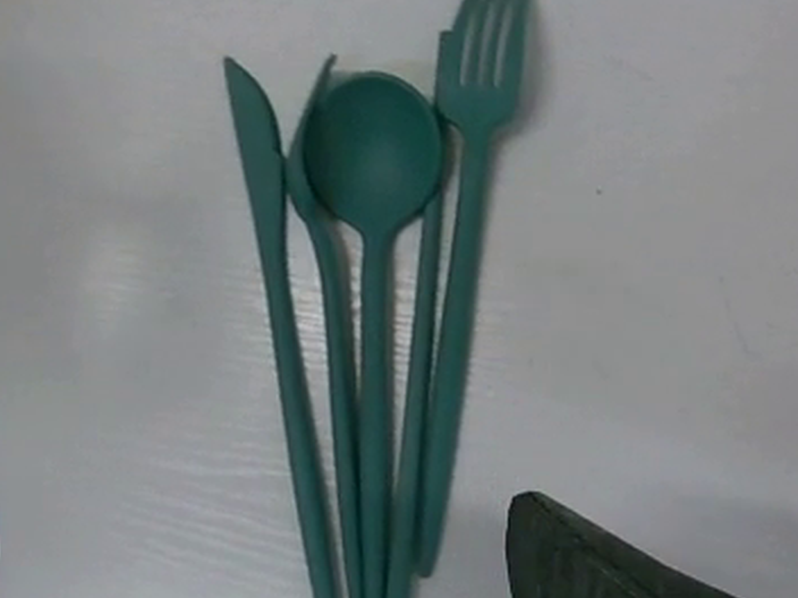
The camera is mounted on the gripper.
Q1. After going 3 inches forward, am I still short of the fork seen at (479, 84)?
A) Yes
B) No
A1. A

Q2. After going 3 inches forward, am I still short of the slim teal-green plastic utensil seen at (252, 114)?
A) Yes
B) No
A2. A

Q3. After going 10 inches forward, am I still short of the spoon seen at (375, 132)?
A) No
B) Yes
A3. A

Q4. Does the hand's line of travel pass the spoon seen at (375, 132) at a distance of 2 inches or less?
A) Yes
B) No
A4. A

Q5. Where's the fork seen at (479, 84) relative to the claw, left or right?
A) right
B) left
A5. A

